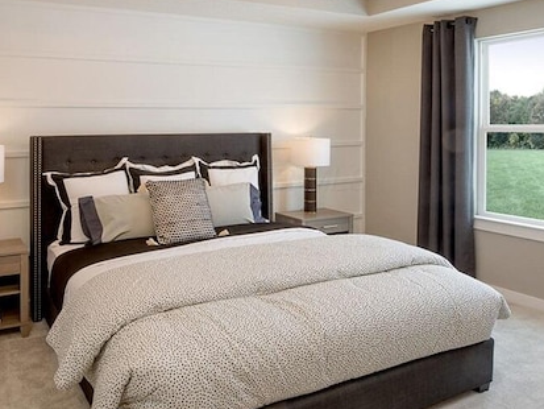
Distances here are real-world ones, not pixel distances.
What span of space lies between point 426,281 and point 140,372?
150 cm

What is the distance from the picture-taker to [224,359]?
86.2 inches

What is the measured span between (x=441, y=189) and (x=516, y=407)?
2.36 metres

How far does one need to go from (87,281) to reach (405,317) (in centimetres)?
155

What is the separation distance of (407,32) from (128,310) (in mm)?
3857

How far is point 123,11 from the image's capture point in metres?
4.42

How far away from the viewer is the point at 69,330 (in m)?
2.70

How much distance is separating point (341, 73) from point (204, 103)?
1.51 meters

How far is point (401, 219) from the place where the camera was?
5.50 metres

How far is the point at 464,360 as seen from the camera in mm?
2899

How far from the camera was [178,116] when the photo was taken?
4.80 metres

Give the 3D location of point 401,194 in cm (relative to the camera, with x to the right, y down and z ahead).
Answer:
(121, -9, 546)

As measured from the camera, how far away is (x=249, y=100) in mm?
5125

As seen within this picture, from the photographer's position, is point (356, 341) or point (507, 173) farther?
point (507, 173)

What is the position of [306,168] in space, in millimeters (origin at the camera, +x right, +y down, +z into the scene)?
(308, -327, 5219)

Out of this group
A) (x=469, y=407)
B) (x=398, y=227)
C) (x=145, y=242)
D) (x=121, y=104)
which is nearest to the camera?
(x=469, y=407)

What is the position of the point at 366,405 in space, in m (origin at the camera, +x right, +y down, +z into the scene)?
(0.41, 0.87, 2.57)

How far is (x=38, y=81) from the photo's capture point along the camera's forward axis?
13.9ft

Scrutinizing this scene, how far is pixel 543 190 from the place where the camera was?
4483mm

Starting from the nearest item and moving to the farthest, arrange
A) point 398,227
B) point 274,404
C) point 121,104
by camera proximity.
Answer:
1. point 274,404
2. point 121,104
3. point 398,227

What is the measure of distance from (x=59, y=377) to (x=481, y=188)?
373 centimetres

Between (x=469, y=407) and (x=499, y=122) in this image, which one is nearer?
(x=469, y=407)

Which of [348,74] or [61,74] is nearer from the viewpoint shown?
[61,74]
